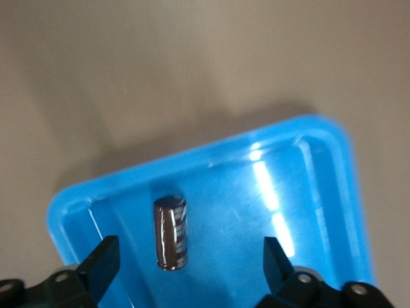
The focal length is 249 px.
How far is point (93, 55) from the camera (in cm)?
20.7
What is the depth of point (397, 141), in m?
0.224
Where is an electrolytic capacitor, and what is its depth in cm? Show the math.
Location: (170, 232)
Endpoints: (169, 195), (171, 271)
Apparent span = √((171 − 169)² + (271 − 195)²) = 76 px
Actual span ≈ 6.8 cm
Depth = focal length × actual span ÷ apparent span = 249 × 6.8 ÷ 76 = 22.3 cm
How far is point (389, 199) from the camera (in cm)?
23.7
